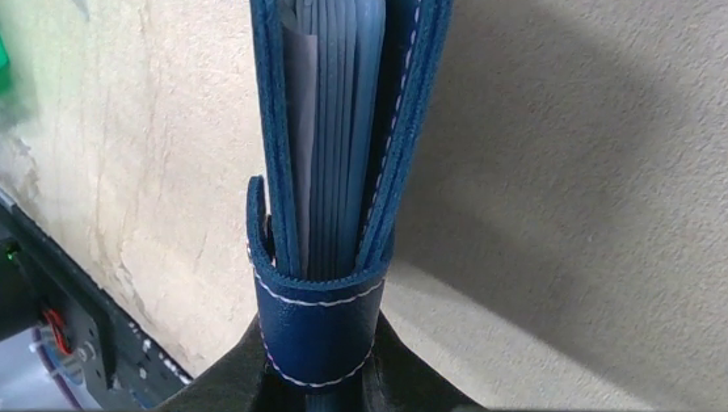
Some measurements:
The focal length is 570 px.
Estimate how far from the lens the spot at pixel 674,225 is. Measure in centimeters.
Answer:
Approx. 11.5 cm
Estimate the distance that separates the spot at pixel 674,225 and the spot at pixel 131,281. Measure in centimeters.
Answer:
Approx. 27.1 cm
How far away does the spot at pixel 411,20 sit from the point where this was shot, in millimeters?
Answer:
Approx. 71 mm
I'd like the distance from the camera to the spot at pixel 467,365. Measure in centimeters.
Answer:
Approx. 16.3 cm
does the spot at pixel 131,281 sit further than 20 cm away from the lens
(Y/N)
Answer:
Y
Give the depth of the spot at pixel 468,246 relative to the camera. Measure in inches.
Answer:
Approx. 5.9 in
